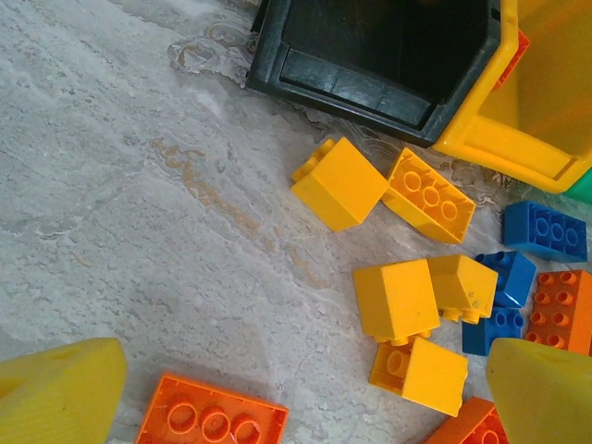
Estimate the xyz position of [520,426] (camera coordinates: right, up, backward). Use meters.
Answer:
(0.049, -0.046, -0.080)

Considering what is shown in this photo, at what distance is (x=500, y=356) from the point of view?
8.7cm

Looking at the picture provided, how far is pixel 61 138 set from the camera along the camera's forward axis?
17.5cm

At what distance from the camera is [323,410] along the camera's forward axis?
198 millimetres

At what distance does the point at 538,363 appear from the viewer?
74mm

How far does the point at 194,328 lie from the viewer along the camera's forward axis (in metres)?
0.181

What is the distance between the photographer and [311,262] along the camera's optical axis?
212 millimetres

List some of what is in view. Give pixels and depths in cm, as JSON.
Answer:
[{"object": "wide orange-red brick", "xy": [211, 418], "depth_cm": 17.0}]

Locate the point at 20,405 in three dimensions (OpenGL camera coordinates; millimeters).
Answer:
(-48, -31, -61)

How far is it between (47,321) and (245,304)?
0.294ft

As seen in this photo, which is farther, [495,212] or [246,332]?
[495,212]

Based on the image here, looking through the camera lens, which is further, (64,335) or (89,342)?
(64,335)

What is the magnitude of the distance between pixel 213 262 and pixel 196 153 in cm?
6.0

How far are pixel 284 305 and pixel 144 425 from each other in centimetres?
8.5

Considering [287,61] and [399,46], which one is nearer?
[287,61]

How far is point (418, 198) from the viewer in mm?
227

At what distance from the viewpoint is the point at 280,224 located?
20.9cm

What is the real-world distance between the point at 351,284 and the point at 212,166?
0.347 feet
